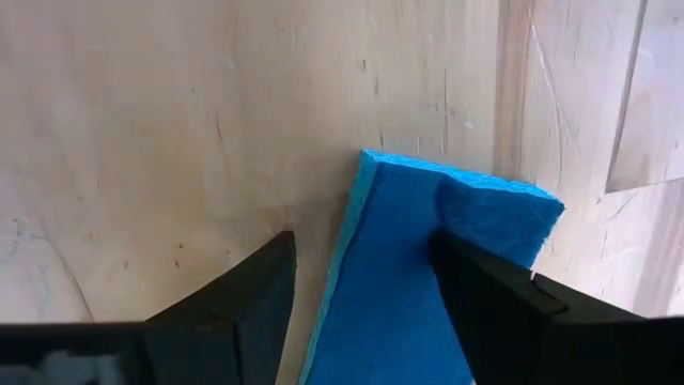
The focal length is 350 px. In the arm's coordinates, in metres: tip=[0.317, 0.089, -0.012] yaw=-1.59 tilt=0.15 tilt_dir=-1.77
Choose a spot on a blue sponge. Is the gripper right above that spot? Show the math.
Blue sponge: pixel (428, 279)
Spot straight below the gripper: (373, 249)
Error right in the picture: about 0.017 m
Error up in the picture: about -0.009 m
Picture right, in the arm's axes = (cos(yaw), sin(yaw)) = (cos(-1.59), sin(-1.59)) = (-0.019, -1.000)
Picture up, in the arm's axes = (-sin(yaw), cos(yaw)) = (1.000, -0.019)
Move = error right * picture right + error up * picture up = 0.017 * (-0.019, -1.000) + (-0.009) * (1.000, -0.019) = (-0.009, -0.017) m
Goal = tip + move = (0.317, 0.089) + (-0.009, -0.017) = (0.308, 0.072) m
Length of the move = sqrt((-0.009)^2 + (-0.017)^2) = 0.019 m
Lined up (within 0.02 m)? 0.019 < 0.02, so yes
